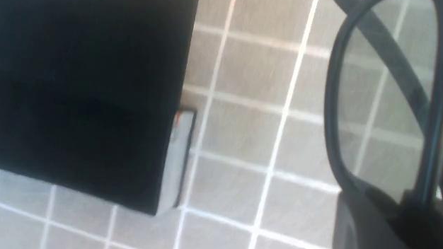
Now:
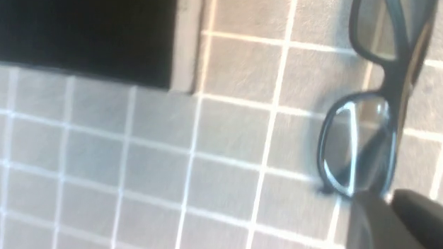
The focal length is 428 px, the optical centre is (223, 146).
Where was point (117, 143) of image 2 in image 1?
[97, 244]
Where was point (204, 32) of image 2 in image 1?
[191, 151]
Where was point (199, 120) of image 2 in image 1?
[182, 233]
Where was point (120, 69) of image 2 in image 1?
[107, 190]
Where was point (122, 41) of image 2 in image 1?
[112, 164]
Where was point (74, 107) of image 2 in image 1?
[57, 205]
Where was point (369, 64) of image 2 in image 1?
hidden
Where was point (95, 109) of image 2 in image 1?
[78, 210]
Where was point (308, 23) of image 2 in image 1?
[292, 156]
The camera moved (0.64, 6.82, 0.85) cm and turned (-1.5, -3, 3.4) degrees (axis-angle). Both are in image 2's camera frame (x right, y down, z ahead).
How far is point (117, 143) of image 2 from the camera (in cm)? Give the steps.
Same point in image 1: (97, 244)
Lens distortion: small
Corrected for the turn = (97, 244) rotated by (1.5, 3, -3.4) degrees = (127, 238)
Shift in y = 238 − 143 = 95 px
Pixels from centre = 238 − 146 = 92 px
Depth = (focal length × move down − pixels from centre × move ahead) ÷ shift = (428 × 6.82 − 92 × 0.85) ÷ 95 = (2918.96 − 78.2) ÷ 95 = 2840.76 ÷ 95 = 29.9 cm
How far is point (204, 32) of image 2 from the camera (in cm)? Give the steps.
Same point in image 1: (191, 151)
Lens distortion: small
Corrected for the turn = (191, 151) rotated by (1.5, 3, -3.4) degrees = (213, 141)
Shift in y = 141 − 32 = 109 px
Pixels from centre = 141 − 146 = -5 px
Depth = (focal length × move down − pixels from centre × move ahead) ÷ shift = (428 × 6.82 − (-5) × 0.85) ÷ 109 = (2918.96 − (-4.25)) ÷ 109 = 2923.21 ÷ 109 = 26.8 cm
